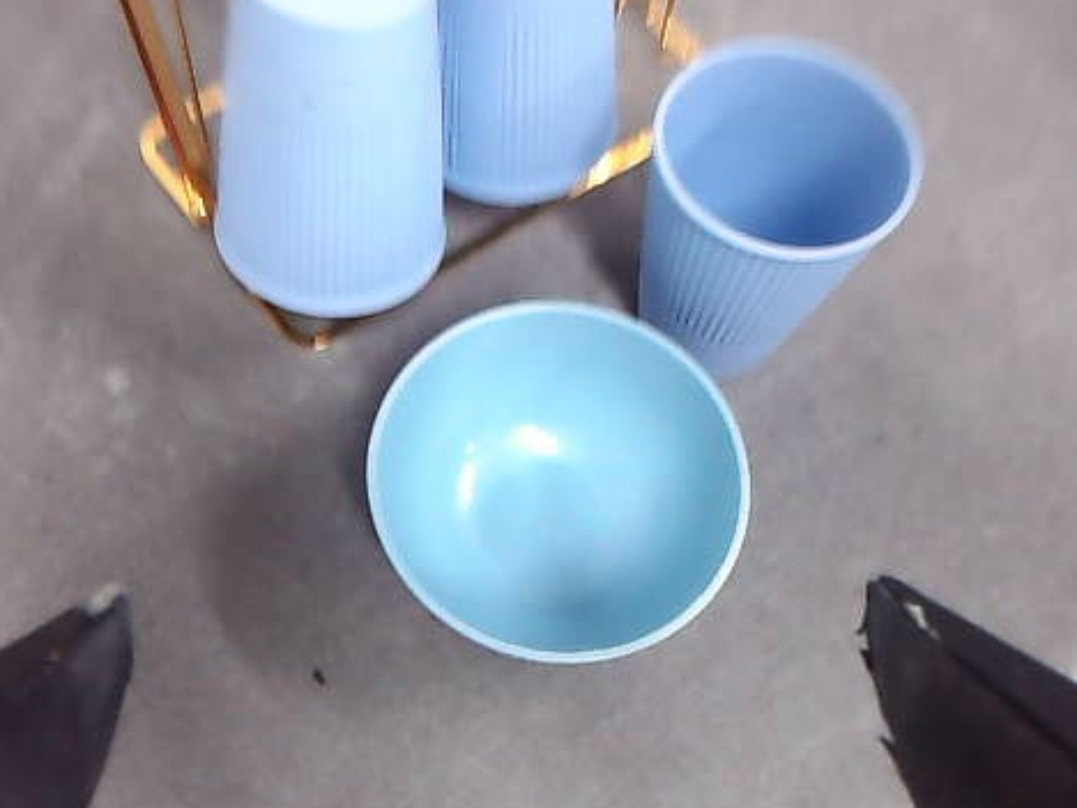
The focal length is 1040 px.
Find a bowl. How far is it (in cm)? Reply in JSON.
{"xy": [558, 468], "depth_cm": 38.1}
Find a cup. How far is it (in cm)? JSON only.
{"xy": [788, 157], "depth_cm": 37.7}
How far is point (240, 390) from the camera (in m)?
0.40
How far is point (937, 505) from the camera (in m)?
0.39
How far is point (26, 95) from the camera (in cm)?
46.2
